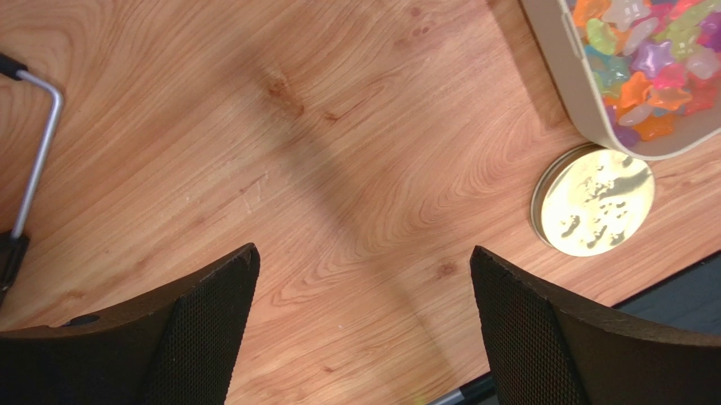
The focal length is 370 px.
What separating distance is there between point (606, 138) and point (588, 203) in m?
0.063

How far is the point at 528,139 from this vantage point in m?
0.246

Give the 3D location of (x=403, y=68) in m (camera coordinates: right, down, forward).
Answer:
(0.023, -0.084, 0.223)

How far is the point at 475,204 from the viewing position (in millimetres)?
261

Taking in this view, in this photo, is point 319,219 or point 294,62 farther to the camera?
point 319,219

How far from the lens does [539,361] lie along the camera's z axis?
0.088 m

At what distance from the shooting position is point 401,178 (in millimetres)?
249

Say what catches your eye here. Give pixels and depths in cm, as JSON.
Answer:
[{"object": "counter", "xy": [321, 126], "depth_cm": 23.2}]

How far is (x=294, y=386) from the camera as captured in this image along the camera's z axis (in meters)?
0.313

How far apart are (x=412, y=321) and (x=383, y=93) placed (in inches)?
7.07

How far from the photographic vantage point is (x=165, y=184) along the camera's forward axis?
0.782 feet

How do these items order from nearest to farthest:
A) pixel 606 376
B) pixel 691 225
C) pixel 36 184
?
pixel 606 376, pixel 36 184, pixel 691 225

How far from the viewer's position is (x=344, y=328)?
293mm

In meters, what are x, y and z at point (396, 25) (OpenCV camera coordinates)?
(0.018, -0.106, 0.213)

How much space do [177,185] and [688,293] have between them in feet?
1.344

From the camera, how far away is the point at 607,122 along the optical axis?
0.652ft

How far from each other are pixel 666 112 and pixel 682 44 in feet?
0.127

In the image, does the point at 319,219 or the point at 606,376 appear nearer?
the point at 606,376
